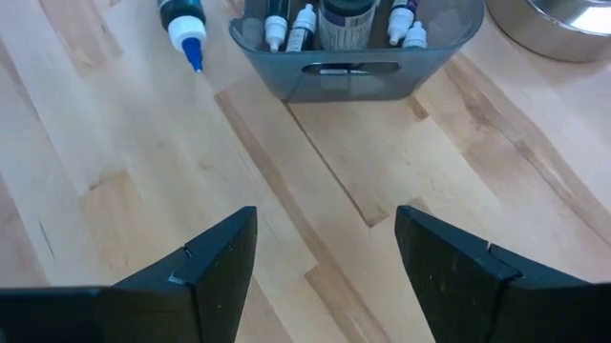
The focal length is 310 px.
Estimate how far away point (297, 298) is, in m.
0.22
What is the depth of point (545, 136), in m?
0.23
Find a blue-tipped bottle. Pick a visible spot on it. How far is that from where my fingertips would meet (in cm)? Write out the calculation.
Where the fingertips would meet: at (334, 224), depth ~ 10.9 cm
Blue-tipped bottle: at (183, 27), depth ~ 23.3 cm
Forward = object depth - fingertip depth = 23.3 - 10.9 = 12.4 cm
Right of the fingertips ~ -10.2 cm
Down from the fingertips ~ -12.8 cm
Total distance = sqrt(forward**2 + right**2 + down**2) = sqrt(12.4**2 + (-10.2)**2 + (-12.8)**2) = 20.5 cm
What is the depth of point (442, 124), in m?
0.23
